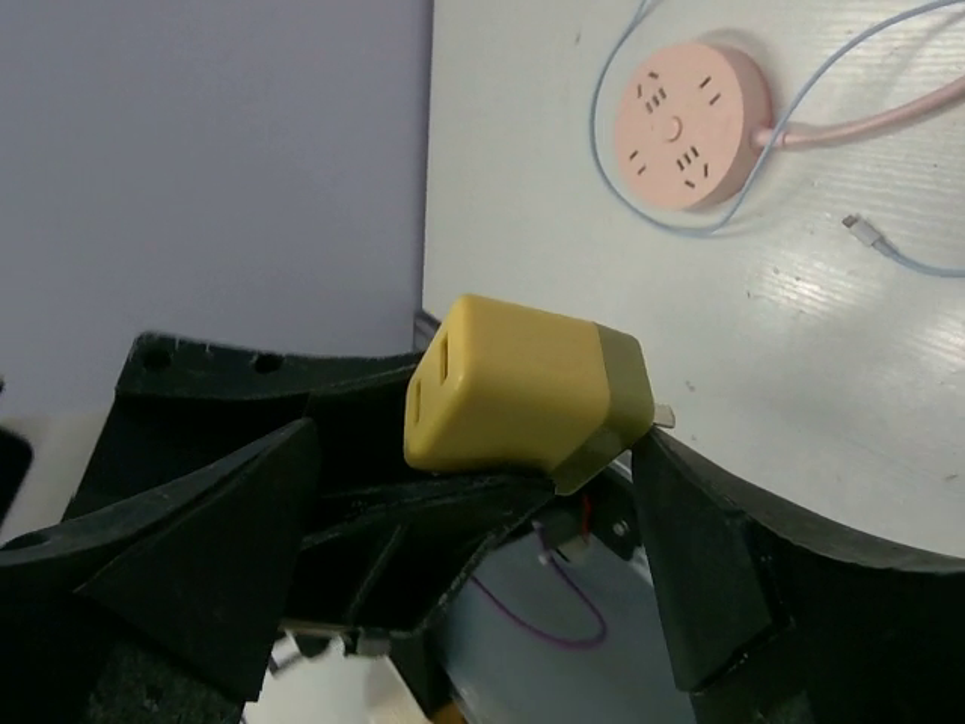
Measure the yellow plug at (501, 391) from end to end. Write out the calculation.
Actual size ≈ 5.4 cm
Edge pixels: (413, 376), (653, 419)
Size in pixels = sqrt((653 - 413)^2 + (419 - 376)^2) = 244 px
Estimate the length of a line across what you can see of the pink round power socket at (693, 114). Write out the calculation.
Actual size ≈ 9.6 cm
Edge pixels: (693, 42), (693, 207)
Size in pixels = 207 - 42 = 165 px
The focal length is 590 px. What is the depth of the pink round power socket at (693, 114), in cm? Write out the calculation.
Depth = focal length * actual size / size in pixels = 590 * 9.6 / 165 = 34.3 cm
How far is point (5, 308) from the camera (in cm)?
49.5
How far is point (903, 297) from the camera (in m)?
0.313
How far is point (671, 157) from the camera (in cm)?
37.9
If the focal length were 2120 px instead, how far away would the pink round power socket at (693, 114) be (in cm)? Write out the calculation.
Depth = focal length * actual size / size in pixels = 2120 * 9.6 / 165 = 123.3 cm
